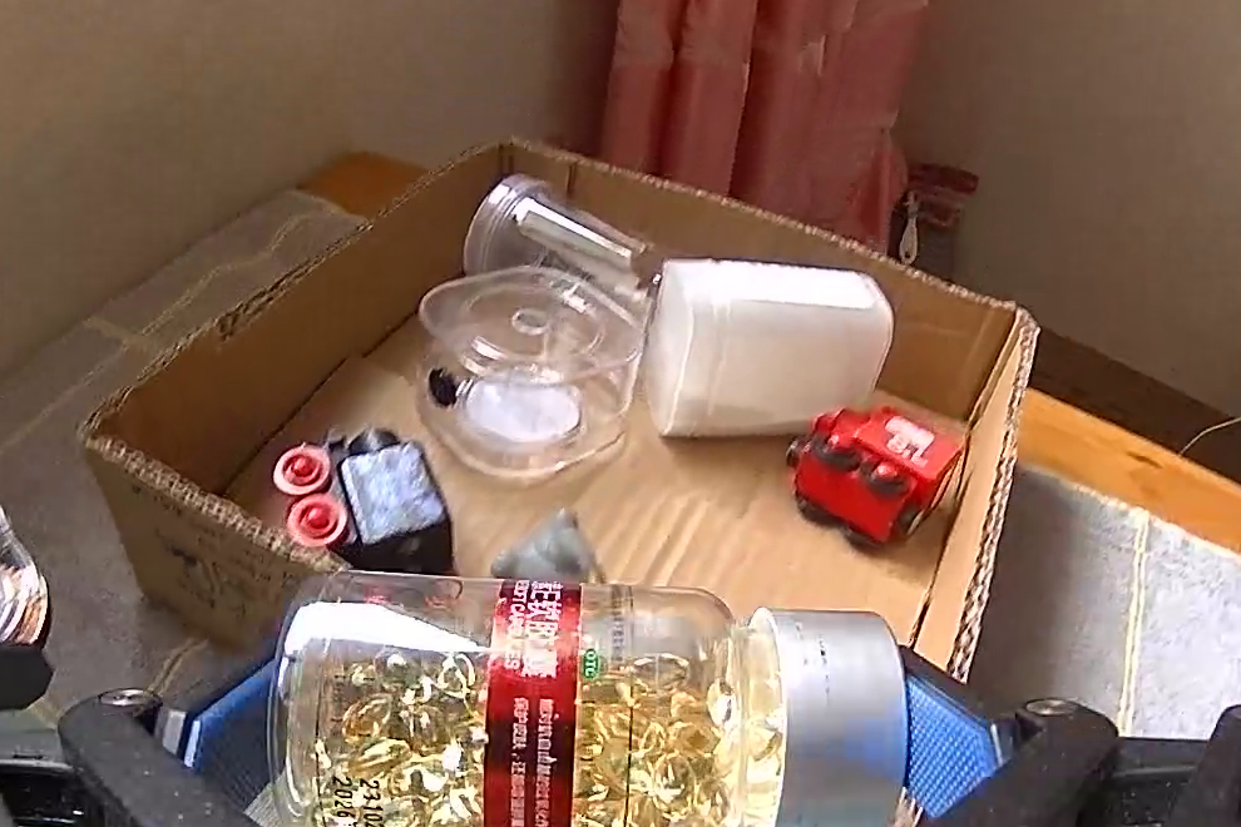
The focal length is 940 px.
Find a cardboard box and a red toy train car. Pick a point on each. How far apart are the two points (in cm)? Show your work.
Cardboard box: at (321, 351), depth ~ 34.9 cm
Red toy train car: at (871, 475), depth ~ 31.6 cm
Gap in the image plane ~ 20.7 cm
Depth gap = 34.9 - 31.6 = 3.3 cm
Total distance = sqrt(gap in the image plane**2 + depth gap**2) = sqrt(20.7**2 + 3.3**2) = 21.0 cm
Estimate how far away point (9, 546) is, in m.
0.20
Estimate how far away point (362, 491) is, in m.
0.29
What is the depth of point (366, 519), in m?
0.28
